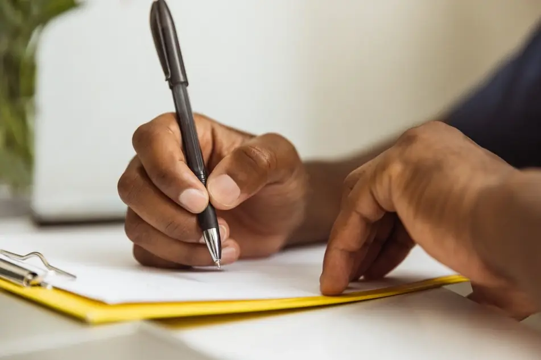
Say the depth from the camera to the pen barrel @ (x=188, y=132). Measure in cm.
43.0 cm
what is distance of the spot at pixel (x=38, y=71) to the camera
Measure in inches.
23.3 in
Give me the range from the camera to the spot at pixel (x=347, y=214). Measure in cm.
40.4 cm
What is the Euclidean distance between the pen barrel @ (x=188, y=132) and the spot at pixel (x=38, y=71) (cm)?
20.8 cm
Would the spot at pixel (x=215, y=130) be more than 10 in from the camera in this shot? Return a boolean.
true
